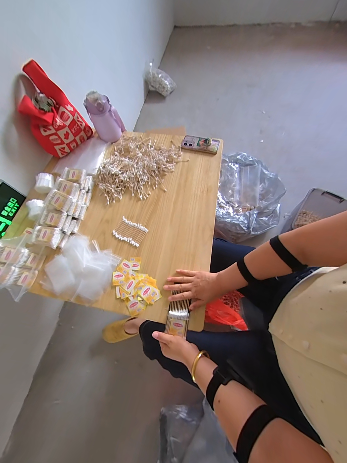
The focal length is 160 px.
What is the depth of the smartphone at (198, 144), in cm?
71.6
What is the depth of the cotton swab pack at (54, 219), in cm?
54.5
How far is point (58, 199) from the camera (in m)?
0.539
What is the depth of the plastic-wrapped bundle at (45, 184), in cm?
65.2
